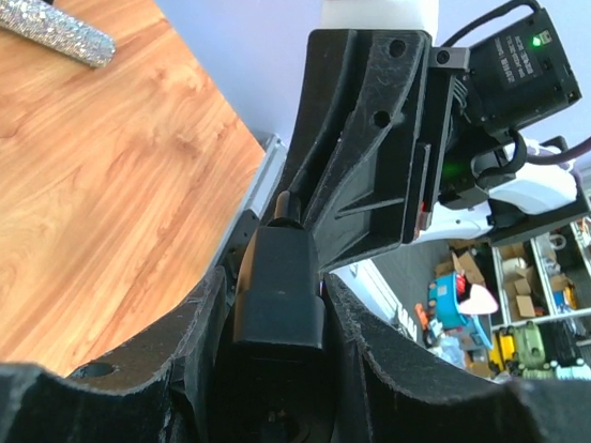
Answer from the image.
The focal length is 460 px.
1. Tell me the distance from the camera to the spot at pixel (308, 372). Use centimetres.
Roughly 9.5 cm.
2. How far back from the lens is the spot at pixel (571, 260) in centimetres?
Roughly 441.0 cm.
3. Order the spot at pixel (589, 324) and the spot at pixel (527, 20) by distance to the camera: which is closest?
The spot at pixel (527, 20).
4. I'd like to know the distance between the spot at pixel (571, 260) and the spot at pixel (276, 233). Use centimetres.
Roughly 502.1 cm.
5. What's the depth of the spot at pixel (569, 192) in this frame in centimetres?
Roughly 47.8 cm.
6. Taking depth into account, what's the distance between the spot at pixel (33, 75) and the spot at pixel (308, 372) in centimetres?
Roughly 47.8 cm.
